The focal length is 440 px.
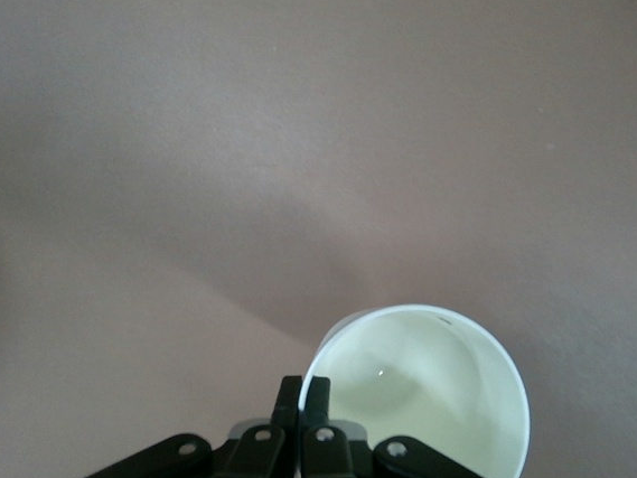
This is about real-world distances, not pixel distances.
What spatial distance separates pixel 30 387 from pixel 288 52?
0.292 m

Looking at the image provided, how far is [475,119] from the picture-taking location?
0.258m

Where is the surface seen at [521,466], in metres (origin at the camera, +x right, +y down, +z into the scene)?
(0.068, 0.077, 0.141)

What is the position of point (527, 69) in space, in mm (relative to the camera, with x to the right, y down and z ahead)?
(123, -99, 252)

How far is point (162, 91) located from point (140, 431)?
0.230 meters

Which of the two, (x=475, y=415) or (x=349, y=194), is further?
(x=349, y=194)

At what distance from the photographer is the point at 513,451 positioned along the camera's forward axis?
146 mm

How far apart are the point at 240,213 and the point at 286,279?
0.169ft

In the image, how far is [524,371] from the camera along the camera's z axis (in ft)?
0.857

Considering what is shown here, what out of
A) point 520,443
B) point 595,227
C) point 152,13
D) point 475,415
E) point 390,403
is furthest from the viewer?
point 152,13

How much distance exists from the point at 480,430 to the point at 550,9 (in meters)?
0.235

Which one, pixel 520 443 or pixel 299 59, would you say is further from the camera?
pixel 299 59

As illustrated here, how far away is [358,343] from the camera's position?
0.686ft

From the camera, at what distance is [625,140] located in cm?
24.7

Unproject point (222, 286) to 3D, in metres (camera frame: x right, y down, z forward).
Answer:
(-0.063, 0.031, 0.285)

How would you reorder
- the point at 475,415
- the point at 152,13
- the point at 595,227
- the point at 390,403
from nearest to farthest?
the point at 475,415 < the point at 390,403 < the point at 595,227 < the point at 152,13

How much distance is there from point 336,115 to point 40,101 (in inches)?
7.82

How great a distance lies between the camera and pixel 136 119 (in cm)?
28.7

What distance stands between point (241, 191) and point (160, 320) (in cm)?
10.3

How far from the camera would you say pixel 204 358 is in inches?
11.40

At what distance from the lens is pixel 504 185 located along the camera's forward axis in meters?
0.257

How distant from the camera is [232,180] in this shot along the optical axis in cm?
28.0

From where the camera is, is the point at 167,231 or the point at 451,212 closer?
the point at 451,212
